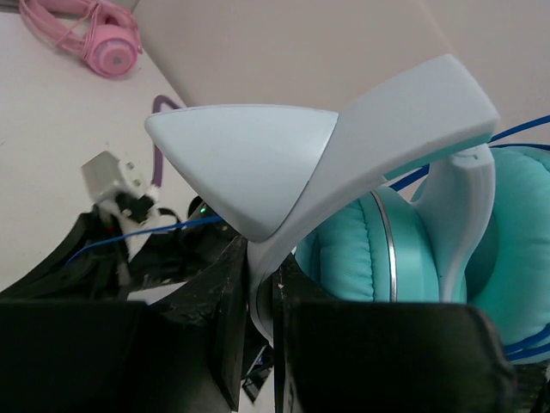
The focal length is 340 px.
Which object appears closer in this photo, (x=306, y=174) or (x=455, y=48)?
(x=306, y=174)

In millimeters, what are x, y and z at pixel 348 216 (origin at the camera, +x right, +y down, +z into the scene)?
(23, 2, 106)

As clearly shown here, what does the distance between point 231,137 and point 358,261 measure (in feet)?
0.168

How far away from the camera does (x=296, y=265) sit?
109 mm

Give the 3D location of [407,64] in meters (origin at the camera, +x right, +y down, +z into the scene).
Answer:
(0.255, -0.279, 0.643)

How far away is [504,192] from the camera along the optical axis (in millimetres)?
106

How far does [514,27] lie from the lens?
0.553 meters

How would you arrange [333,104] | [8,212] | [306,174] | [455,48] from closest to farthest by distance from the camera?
[306,174] < [8,212] < [455,48] < [333,104]

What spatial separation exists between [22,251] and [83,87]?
1.199 ft

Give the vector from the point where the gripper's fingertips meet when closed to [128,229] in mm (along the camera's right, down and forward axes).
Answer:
(-108, -1, 113)

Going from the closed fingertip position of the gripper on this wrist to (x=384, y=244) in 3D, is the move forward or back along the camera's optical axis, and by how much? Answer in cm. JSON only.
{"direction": "back", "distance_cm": 4.9}

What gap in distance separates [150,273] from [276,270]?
0.748ft

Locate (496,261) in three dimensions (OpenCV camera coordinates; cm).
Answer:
(6.9, 1.6, 10.4)

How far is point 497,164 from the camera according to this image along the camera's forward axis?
111mm

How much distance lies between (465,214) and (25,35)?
799mm

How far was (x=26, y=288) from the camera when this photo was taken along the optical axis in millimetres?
276

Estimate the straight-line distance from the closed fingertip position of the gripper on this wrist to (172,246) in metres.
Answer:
0.193

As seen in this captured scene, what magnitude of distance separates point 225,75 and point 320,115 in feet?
2.610

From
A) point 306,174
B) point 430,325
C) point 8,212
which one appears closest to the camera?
point 430,325

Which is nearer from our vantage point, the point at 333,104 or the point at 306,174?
the point at 306,174

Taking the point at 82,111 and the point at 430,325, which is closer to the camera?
the point at 430,325

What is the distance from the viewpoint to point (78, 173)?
56.2 cm

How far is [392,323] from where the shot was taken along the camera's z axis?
0.106ft

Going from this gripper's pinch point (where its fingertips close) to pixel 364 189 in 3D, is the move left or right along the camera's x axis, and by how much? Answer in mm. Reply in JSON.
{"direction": "right", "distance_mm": 28}

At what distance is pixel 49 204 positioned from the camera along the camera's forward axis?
503 millimetres

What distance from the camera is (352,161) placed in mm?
82

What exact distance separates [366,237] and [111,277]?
237 millimetres
